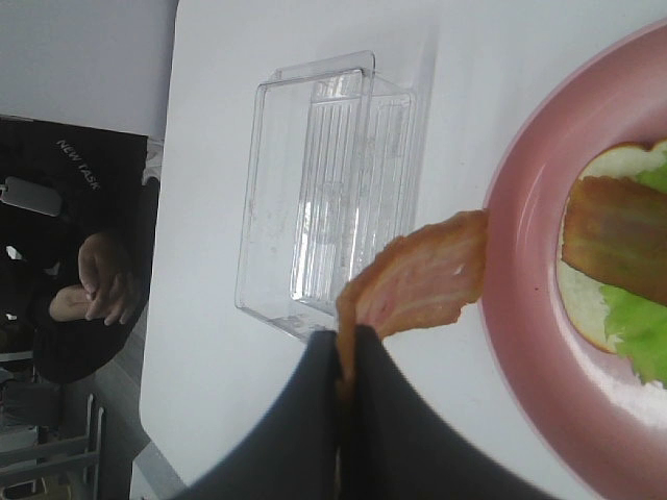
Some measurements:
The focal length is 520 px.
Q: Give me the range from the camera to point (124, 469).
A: 263.7 cm.
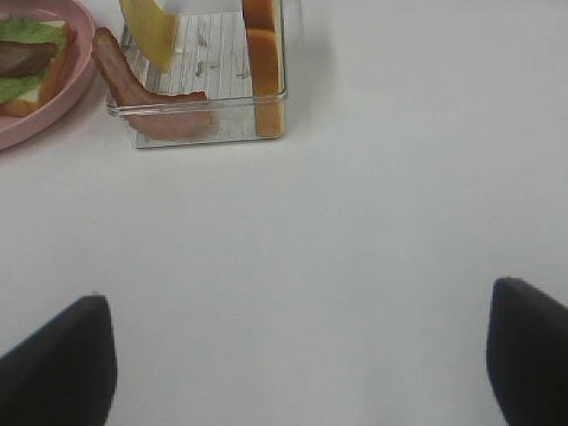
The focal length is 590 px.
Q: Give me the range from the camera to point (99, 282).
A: 39.2 cm.
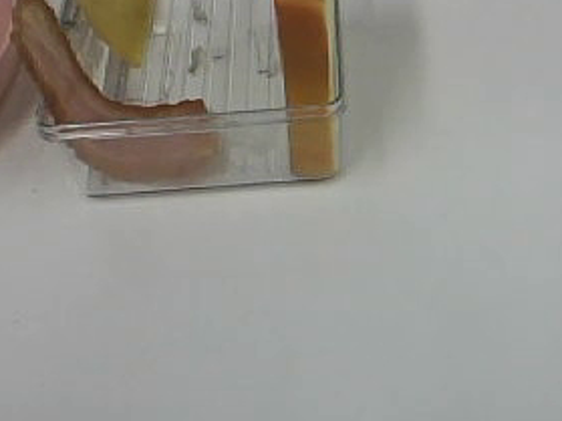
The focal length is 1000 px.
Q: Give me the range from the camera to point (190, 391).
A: 39.3 cm.
